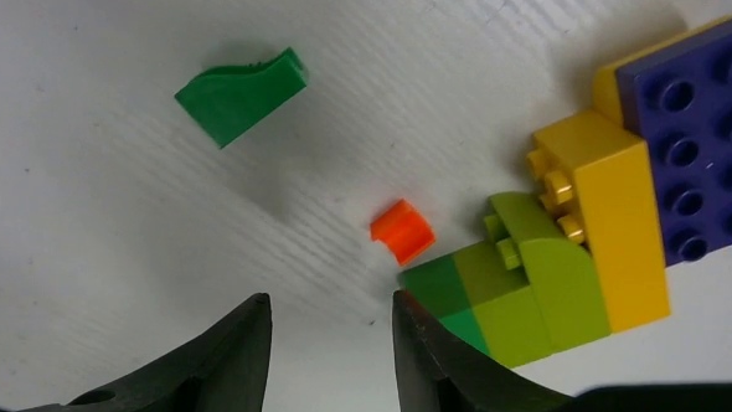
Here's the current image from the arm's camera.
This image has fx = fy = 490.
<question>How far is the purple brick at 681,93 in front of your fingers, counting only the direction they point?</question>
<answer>Roughly 0.022 m.</answer>
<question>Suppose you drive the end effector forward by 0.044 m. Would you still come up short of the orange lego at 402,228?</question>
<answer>No.</answer>
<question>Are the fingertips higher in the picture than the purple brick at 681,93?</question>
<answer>No.</answer>
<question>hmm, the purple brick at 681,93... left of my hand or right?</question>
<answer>Right.</answer>
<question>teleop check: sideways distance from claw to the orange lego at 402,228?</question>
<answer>0.024 m to the right.</answer>
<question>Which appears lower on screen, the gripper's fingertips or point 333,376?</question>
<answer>Point 333,376.</answer>
